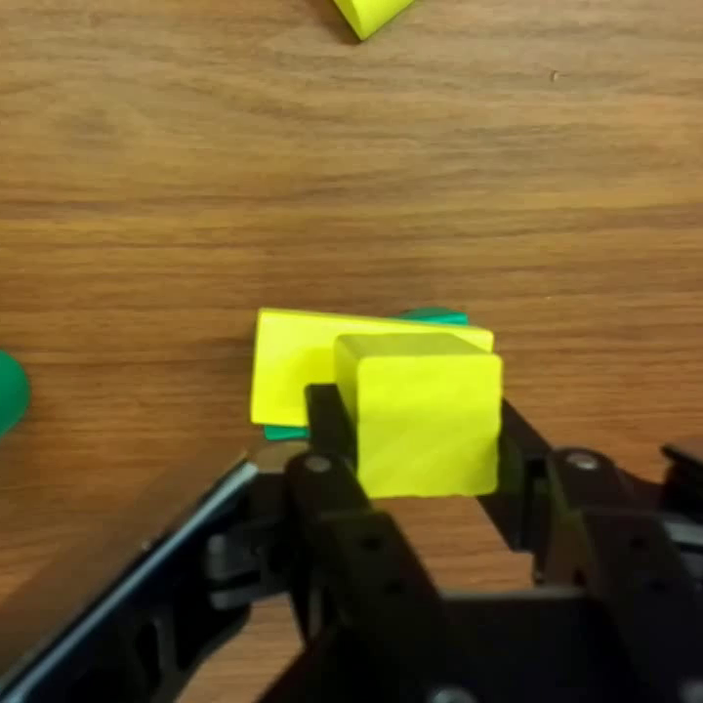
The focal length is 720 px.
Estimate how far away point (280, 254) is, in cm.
22.7
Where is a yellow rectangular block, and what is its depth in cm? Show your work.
Location: (418, 379)
Edge pixels: (351, 416), (500, 413)
Span in the image = √((500 - 351)² + (416 - 413)²) = 149 px
Real span ≈ 3.1 cm
Distance = focal length × real span / span in the image = 720 × 3.1 / 149 = 15.0 cm
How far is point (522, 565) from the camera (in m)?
0.249
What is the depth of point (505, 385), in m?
0.238
